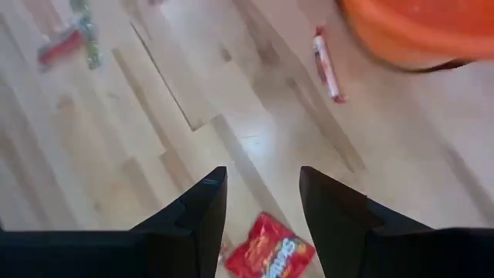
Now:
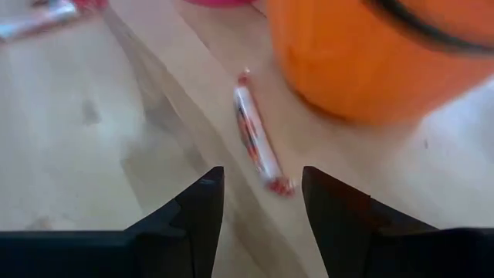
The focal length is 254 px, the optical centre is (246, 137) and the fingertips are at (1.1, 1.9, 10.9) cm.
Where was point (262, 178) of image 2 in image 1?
[329, 95]
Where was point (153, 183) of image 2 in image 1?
[270, 97]
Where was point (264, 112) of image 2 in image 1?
[332, 54]
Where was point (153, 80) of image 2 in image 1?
[259, 29]
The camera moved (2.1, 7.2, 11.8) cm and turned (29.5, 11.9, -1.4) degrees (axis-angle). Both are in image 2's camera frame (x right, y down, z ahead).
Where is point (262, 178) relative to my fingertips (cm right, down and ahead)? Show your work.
In image 1: (329, 95)
Lens distortion: small
Corrected for the turn = (329, 95) rotated by (-29.5, -11.9, 1.4) degrees = (275, 231)
Disparity in y = 231 − 178 = 53 px
Pixels from centre = 231 − 137 = 94 px
Depth = (focal length × move down − pixels from centre × move ahead) ÷ disparity = (254 × 7.2 − 94 × 11.8) ÷ 53 = (1828.8 − 1109.2) ÷ 53 = 719.6 ÷ 53 = 13.6 cm
Right of the camera = (x − centre x) × depth ÷ focal length = (262 − 246) × 13.6 ÷ 254 = 0.9 cm
Down from the camera = (y − centre y) × depth ÷ focal length = (178 − 137) × 13.6 ÷ 254 = 2.2 cm
From the fingertips = (right, down, depth) − fingertips = (0.9, 2.2, 13.6) − (1.1, 1.9, 10.9) = (-0.2, 0.3, 2.7) cm
Between the fingers? no
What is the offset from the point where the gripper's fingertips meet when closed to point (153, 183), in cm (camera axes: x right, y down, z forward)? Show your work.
In image 1: (270, 97)
Lens distortion: small
Corrected for the turn = (270, 97) rotated by (-29.5, -11.9, 1.4) degrees = (215, 233)
Disparity in x = 215 − 153 = 62 px
Pixels from centre = 215 − 246 = -31 px
Depth = (focal length × move right − pixels from centre × move ahead) ÷ disparity = (254 × 2.1 − (-31) × 11.8) ÷ 62 = (533.4 − (-365.8)) ÷ 62 = 899.2 ÷ 62 = 14.5 cm
Right of the camera = (x − centre x) × depth ÷ focal length = (153 − 246) × 14.5 ÷ 254 = -5.3 cm
Down from the camera = (y − centre y) × depth ÷ focal length = (183 − 137) × 14.5 ÷ 254 = 2.6 cm
From the fingertips = (right, down, depth) − fingertips = (-5.3, 2.6, 14.5) − (1.1, 1.9, 10.9) = (-6.4, 0.7, 3.6) cm
Between the fingers? no
